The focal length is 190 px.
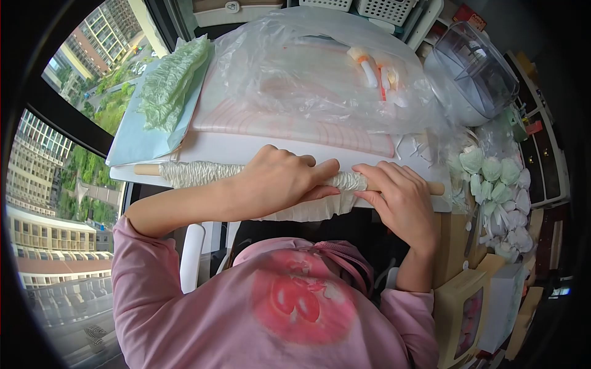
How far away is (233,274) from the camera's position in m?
0.261

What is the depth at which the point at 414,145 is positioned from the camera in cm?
33.4

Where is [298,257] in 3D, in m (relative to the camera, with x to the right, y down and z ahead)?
(0.005, 0.142, 0.359)

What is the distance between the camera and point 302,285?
0.829 ft

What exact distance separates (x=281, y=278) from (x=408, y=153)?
0.327m

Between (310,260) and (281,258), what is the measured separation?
0.188 feet

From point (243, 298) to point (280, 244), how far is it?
0.872 ft

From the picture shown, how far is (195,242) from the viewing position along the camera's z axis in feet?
1.319

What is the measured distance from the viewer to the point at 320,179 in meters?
0.201

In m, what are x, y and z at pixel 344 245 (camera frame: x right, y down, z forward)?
(0.131, 0.156, 0.480)

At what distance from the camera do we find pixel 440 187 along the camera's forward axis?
215 mm

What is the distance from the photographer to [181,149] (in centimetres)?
30.2

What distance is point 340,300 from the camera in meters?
0.231

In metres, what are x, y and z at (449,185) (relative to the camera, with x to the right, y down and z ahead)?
(0.335, -0.002, 0.314)

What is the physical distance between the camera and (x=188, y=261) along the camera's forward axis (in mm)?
385

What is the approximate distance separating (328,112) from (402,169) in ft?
0.525

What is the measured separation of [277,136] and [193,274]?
1.231ft

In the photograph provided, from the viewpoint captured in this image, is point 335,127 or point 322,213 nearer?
point 322,213

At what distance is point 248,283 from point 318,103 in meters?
0.301
